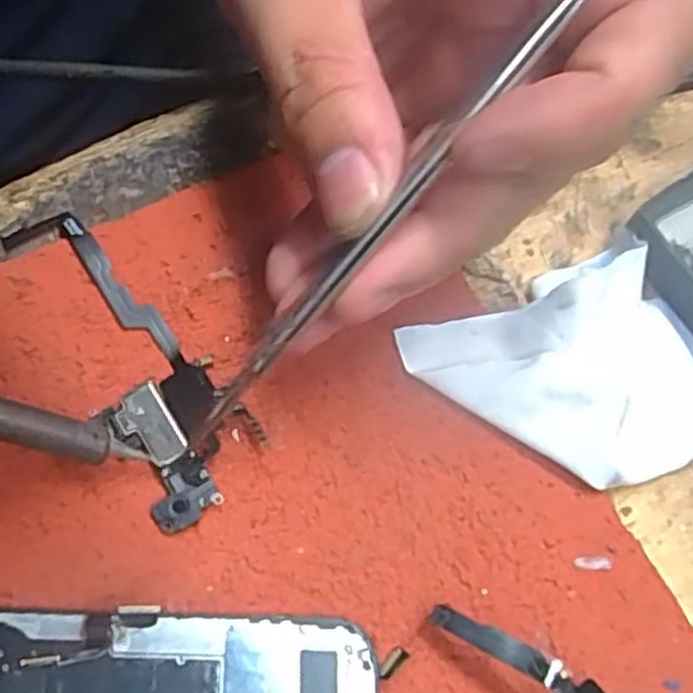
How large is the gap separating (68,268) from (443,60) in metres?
0.104

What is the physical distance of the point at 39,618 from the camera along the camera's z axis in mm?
167

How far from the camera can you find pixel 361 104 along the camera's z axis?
0.158 metres

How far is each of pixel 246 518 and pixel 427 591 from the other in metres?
0.044

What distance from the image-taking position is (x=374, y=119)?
158 millimetres

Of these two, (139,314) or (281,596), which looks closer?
(281,596)

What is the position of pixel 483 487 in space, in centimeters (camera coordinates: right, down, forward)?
(3.1, 3.3, 19.3)

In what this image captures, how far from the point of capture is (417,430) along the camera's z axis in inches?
7.76

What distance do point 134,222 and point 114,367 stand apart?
4.1cm

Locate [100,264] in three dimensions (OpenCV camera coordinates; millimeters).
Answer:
(-64, -21, 202)

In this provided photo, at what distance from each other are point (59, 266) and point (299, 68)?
0.274 feet

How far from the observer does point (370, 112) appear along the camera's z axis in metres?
0.158

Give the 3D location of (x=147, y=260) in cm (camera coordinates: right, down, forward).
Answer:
(-5.2, -2.2, 20.5)

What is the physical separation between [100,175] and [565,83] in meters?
0.131

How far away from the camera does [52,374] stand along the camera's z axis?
19.1 centimetres

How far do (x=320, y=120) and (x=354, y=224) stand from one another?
22mm

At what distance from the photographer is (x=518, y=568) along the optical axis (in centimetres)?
18.7

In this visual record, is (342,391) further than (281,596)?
Yes

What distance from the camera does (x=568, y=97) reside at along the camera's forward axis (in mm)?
142

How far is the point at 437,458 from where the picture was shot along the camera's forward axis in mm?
195
